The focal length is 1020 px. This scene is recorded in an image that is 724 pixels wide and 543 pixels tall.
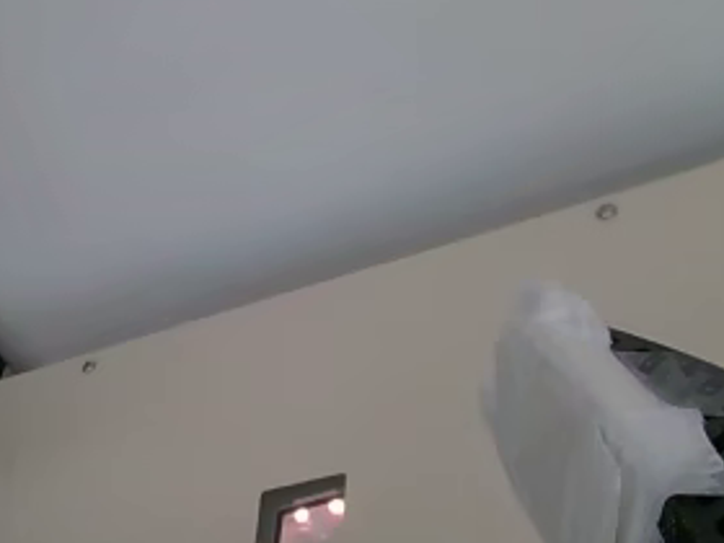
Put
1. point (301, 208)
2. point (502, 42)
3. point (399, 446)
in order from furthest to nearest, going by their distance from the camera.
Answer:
point (301, 208) → point (502, 42) → point (399, 446)

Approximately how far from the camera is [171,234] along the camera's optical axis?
0.854m

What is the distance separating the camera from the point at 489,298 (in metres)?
0.726

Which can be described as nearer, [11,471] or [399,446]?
[399,446]

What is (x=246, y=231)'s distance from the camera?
2.785ft

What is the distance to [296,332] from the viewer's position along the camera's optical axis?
2.570ft

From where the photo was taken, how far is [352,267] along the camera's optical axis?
86.6 centimetres

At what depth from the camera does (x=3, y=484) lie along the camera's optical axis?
0.792 metres

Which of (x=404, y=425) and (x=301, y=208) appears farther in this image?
(x=301, y=208)

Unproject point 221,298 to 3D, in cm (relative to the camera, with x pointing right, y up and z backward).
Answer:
(-12.6, -2.4, -89.7)

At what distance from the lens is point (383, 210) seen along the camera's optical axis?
0.831 meters

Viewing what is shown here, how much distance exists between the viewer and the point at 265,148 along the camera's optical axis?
799 millimetres

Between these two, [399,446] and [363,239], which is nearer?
[399,446]

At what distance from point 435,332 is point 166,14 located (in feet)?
0.971

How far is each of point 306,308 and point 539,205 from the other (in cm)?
19.9

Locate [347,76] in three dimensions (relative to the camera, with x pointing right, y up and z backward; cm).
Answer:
(-1.2, 14.1, -75.8)

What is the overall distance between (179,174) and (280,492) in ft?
0.930

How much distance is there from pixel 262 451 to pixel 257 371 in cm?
8.3

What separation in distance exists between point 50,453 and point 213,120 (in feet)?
0.972

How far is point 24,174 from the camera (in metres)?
0.819

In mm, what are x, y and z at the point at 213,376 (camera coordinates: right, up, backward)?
(-117, -82, -785)

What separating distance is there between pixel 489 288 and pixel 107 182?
12.67 inches

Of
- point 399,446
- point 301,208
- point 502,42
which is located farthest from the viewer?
point 301,208
